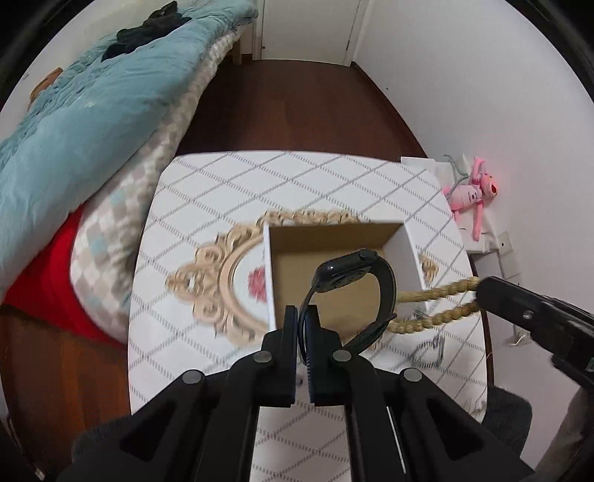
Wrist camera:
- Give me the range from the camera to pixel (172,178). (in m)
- approx. 0.344 metres
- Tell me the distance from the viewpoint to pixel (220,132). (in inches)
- approx. 40.5 inches
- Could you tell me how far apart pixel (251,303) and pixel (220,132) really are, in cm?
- approx. 107.9 centimetres
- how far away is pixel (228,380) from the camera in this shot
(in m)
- approx. 0.066 metres
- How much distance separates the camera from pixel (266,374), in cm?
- approx. 7.4 centimetres
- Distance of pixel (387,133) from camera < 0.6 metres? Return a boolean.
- false
